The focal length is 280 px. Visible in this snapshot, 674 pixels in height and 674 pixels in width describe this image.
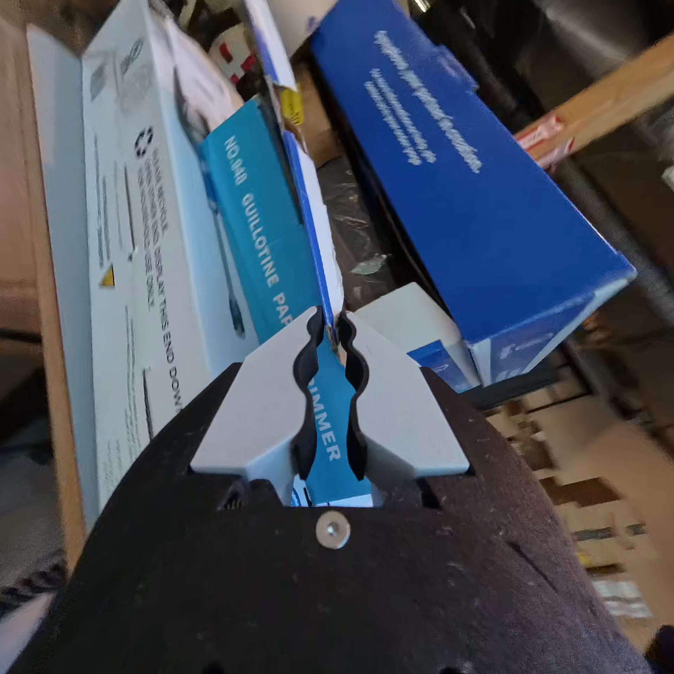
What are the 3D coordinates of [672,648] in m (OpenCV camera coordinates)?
(0.284, 0.264, 0.239)

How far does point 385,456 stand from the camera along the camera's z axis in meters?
0.068

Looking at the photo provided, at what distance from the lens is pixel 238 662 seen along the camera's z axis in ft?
0.122

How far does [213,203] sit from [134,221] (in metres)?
0.070

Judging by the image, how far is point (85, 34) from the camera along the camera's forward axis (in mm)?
1821

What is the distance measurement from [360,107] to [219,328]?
0.693 ft

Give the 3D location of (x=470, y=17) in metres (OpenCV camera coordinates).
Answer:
(1.235, -2.952, 2.609)

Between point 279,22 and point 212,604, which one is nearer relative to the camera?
point 212,604

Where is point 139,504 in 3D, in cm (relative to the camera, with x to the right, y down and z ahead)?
(-4.0, 3.4, 5.7)

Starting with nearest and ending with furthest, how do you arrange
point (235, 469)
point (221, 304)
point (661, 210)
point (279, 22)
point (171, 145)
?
point (235, 469)
point (221, 304)
point (171, 145)
point (279, 22)
point (661, 210)

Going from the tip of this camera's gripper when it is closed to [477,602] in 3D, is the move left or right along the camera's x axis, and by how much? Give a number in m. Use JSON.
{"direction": "right", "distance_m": 0.021}

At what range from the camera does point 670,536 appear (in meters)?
3.305

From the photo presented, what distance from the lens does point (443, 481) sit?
0.062 metres

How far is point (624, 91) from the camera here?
1.309 meters

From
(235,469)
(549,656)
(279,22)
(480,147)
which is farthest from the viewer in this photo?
(279,22)

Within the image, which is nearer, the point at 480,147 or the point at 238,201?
the point at 480,147

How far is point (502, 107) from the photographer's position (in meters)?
2.855

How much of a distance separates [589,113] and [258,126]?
75.42 inches

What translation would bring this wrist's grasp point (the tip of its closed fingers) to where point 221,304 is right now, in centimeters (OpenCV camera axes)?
(-8.9, -1.1, 6.5)

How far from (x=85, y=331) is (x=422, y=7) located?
290.7 centimetres

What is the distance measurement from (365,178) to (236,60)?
3106 millimetres

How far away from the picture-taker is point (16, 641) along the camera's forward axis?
0.669 m

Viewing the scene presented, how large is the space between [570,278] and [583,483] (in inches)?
135.19

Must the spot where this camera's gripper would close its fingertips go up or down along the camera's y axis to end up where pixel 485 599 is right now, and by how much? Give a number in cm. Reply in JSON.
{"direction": "down", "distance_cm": 5.4}

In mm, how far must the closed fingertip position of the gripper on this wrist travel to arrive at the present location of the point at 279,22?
326

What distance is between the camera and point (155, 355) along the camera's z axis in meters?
0.206

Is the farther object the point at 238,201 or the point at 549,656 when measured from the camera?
the point at 238,201
